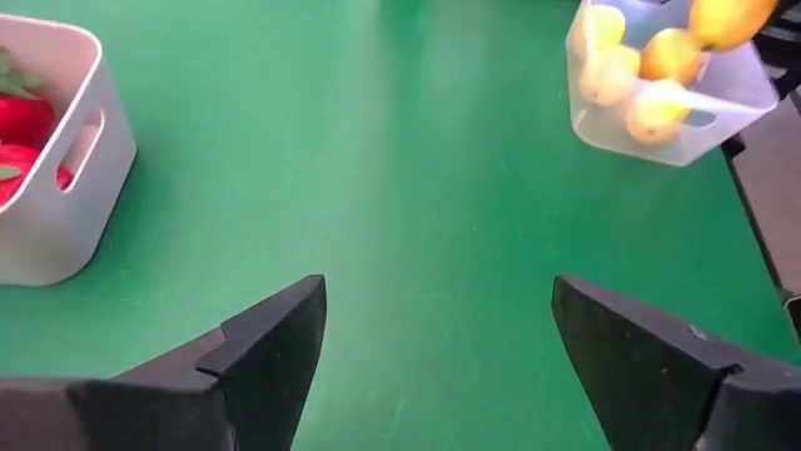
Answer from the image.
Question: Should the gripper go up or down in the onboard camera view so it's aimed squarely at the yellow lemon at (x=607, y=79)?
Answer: Up

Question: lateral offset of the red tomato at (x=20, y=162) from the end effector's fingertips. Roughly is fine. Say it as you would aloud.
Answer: Left by twenty-one centimetres

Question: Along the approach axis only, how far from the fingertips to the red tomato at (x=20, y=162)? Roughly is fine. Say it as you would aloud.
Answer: Eleven centimetres

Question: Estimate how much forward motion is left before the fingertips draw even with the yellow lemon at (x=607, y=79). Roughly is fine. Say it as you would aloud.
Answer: Twenty-seven centimetres

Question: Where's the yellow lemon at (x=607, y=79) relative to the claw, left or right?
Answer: Right

